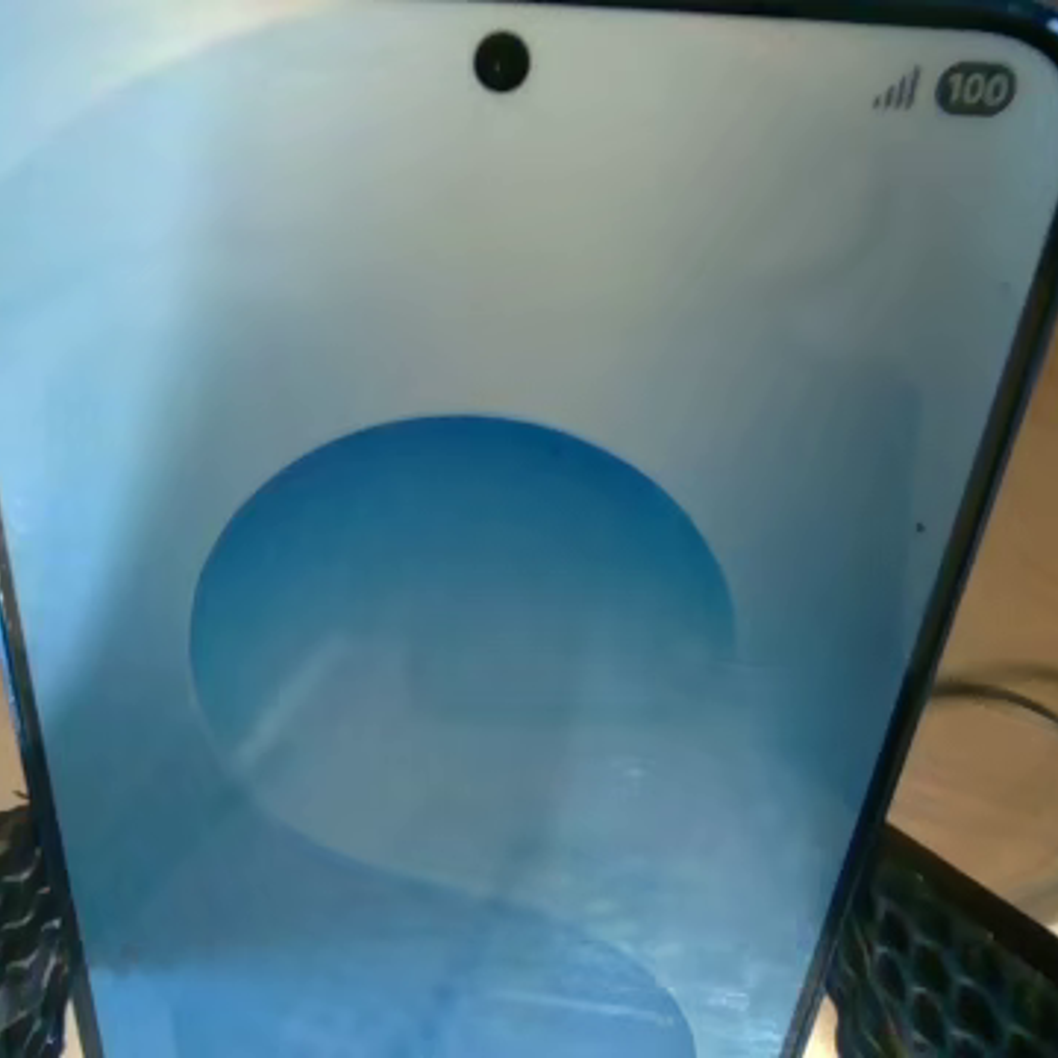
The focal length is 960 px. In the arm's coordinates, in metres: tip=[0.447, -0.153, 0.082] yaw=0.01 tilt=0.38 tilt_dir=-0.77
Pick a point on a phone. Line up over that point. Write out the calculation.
Phone: pixel (498, 318)
Spot straight below the gripper: (460, 868)
Gap right in the image: about 0.005 m
Gap up in the image: about 0.056 m
Image right, in the arm's axes = (cos(yaw), sin(yaw)) = (cos(0.01), sin(0.01)) = (1.000, 0.010)
Image up, in the arm's axes = (-sin(yaw), cos(yaw)) = (-0.010, 1.000)
Move = gap right * image right + gap up * image up = 0.005 * (1.000, 0.010) + 0.056 * (-0.010, 1.000) = (0.004, 0.056) m
Goal = tip + move = (0.447, -0.153) + (0.004, 0.056) = (0.451, -0.097) m
Length of the move = sqrt(0.004^2 + 0.056^2) = 0.056 m
Lined up to begin with (within 0.02 m)? 0.056 >= 0.02, so no
